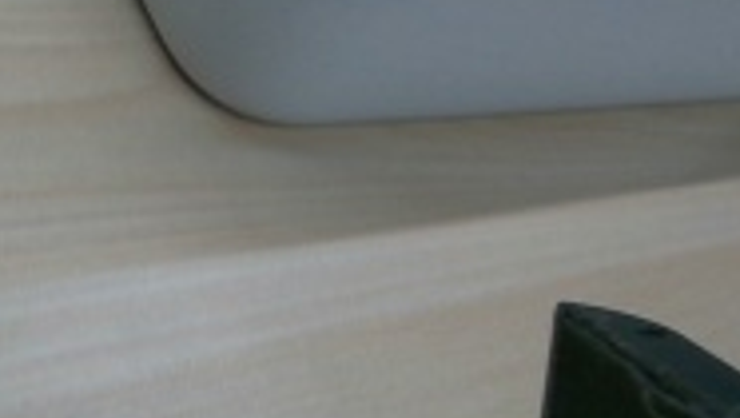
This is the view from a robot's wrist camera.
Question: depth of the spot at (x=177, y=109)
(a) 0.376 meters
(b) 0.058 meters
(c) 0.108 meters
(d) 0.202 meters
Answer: d

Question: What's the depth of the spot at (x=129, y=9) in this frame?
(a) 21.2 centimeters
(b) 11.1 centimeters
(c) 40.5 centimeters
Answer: a

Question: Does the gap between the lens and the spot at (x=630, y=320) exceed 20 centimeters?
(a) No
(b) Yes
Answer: a

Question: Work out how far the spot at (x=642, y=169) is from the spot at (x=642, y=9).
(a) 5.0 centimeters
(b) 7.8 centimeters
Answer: b

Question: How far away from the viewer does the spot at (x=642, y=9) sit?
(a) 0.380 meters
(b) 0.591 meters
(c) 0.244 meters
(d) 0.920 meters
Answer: c

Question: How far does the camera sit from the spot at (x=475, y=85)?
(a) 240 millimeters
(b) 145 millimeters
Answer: a

